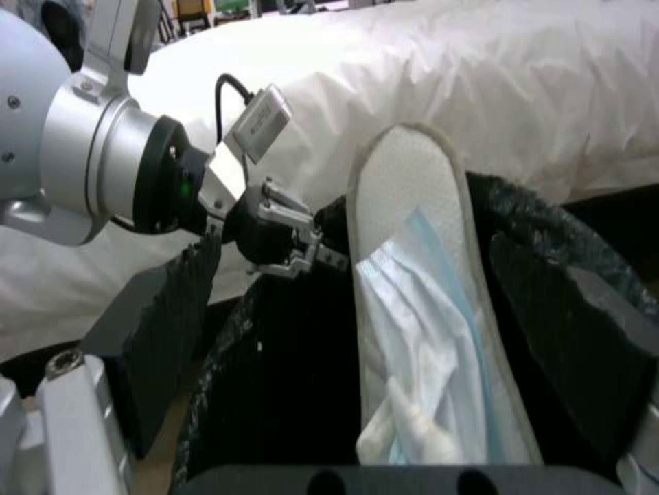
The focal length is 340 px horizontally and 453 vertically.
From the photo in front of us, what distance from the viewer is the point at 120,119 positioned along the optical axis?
234 millimetres

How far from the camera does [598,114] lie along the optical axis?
1.705 ft

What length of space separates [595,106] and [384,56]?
1.097 feet

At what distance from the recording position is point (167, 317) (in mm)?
92

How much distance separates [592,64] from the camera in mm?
508

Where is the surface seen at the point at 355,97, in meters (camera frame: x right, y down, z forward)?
(0.034, -0.161, 0.480)

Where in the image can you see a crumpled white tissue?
(412, 430)

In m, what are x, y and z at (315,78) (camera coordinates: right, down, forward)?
(-0.023, -0.184, 0.487)

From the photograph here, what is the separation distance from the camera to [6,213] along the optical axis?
23.5 centimetres

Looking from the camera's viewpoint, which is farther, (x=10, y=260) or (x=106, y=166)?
(x=10, y=260)

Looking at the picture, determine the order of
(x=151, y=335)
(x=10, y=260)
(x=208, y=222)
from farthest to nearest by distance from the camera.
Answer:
(x=10, y=260)
(x=208, y=222)
(x=151, y=335)

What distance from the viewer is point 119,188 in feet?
0.767

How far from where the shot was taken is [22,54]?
0.219m

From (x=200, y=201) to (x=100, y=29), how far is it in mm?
106

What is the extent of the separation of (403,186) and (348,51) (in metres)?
0.372

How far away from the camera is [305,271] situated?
0.270 m

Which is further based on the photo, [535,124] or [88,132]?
[535,124]

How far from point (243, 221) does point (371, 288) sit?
106mm
